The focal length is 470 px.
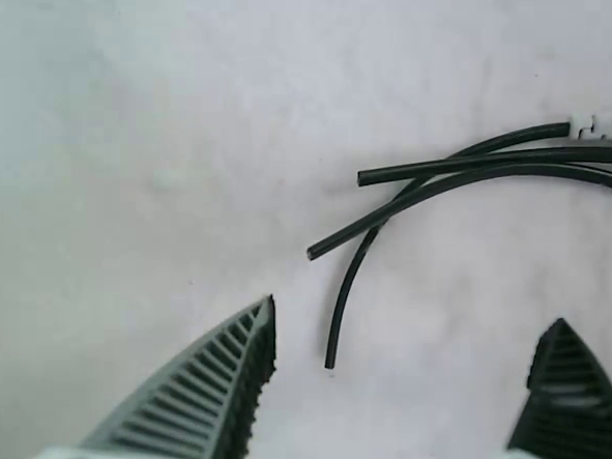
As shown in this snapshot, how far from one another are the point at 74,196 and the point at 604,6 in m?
0.195

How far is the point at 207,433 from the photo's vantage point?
8.3 cm

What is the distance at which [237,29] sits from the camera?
0.539 feet

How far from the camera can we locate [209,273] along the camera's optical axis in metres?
0.165

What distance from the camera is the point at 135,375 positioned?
0.166 metres

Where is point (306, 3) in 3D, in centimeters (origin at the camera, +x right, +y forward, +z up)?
(0.0, 16.3, 7.9)

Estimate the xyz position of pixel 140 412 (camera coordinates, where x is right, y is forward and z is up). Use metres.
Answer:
(-0.030, 0.085, -0.033)

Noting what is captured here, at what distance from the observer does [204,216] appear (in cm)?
16.5

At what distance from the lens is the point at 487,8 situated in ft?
0.527

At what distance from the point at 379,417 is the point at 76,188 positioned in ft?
0.438

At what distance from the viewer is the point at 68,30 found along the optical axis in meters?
0.167

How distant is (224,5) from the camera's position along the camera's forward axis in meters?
0.164

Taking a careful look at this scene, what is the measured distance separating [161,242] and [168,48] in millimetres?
69

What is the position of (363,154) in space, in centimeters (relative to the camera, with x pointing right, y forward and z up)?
(2.0, 16.2, 2.6)

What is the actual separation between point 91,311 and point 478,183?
0.143 m

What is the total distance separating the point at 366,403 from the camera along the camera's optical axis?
0.163 m

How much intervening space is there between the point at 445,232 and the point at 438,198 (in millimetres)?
12

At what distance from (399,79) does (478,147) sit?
1.41 inches
